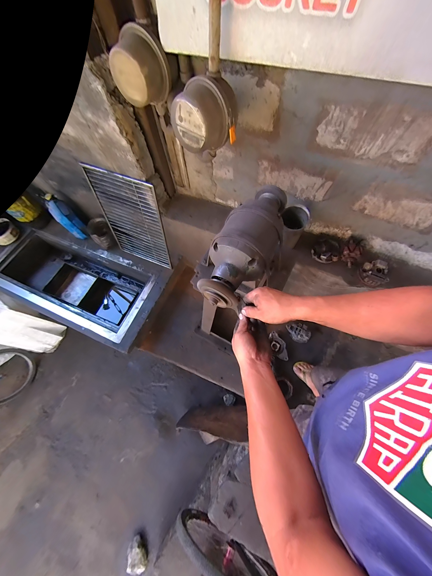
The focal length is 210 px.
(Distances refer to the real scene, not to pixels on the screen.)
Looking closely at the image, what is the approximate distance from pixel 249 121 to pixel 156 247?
850mm

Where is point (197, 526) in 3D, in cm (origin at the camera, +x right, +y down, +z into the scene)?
(-11.6, 153.5, 132.1)

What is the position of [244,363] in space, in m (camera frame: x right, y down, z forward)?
(0.062, 0.162, 0.439)

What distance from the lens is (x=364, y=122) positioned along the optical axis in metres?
0.623

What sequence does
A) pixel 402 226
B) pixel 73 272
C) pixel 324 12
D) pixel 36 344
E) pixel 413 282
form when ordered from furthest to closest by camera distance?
pixel 36 344, pixel 73 272, pixel 413 282, pixel 402 226, pixel 324 12

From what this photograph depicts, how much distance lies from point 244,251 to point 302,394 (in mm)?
1156

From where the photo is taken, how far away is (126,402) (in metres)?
2.018

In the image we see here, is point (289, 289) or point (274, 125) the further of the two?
point (289, 289)

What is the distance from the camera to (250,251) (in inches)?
20.16

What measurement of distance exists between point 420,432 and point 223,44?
0.859m

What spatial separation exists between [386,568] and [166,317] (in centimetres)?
135.5

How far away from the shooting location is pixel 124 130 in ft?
2.514

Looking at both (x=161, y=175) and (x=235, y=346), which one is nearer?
(x=235, y=346)

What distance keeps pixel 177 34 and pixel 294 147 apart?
0.467 m

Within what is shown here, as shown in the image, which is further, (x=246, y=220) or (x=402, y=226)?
(x=402, y=226)

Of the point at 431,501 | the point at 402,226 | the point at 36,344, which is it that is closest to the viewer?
the point at 431,501

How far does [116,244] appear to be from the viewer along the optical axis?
1539 mm

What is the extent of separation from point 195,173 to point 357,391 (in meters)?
1.052

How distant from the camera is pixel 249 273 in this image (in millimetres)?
538

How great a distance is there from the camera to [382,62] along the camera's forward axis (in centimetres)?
46.4

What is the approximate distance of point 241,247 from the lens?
1.666 feet

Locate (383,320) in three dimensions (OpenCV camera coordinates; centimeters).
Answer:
(28.9, 5.5, 35.5)

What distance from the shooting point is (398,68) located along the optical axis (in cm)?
46.1
